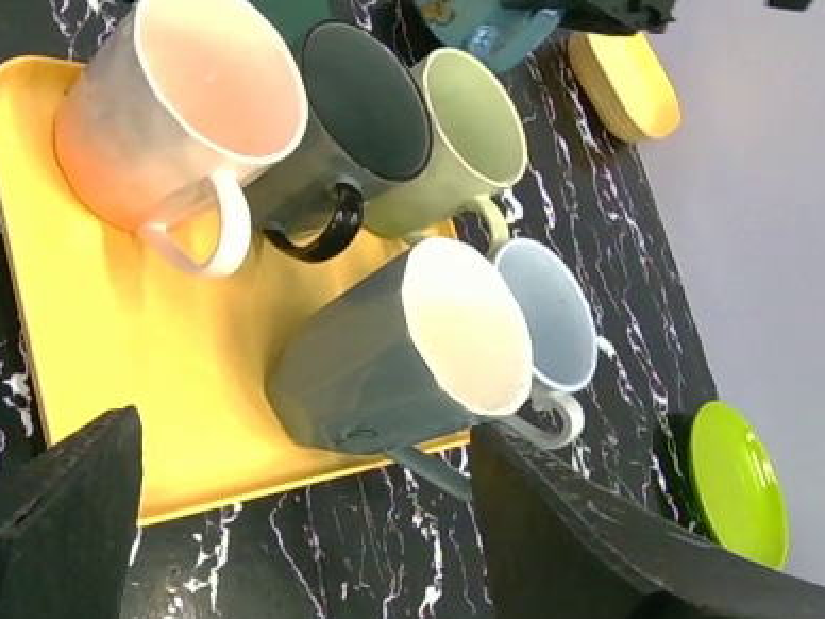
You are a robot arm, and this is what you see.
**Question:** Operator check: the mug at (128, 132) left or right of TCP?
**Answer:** Left.

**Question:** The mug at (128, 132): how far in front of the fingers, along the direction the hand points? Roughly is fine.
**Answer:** 20 cm.

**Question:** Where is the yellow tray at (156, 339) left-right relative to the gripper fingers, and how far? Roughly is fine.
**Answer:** Left: 8 cm.

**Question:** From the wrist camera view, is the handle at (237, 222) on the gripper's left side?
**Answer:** Yes.

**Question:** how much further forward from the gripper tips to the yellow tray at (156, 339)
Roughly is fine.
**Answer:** 17 cm.

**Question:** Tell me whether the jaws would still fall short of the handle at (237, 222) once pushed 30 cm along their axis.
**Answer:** No.

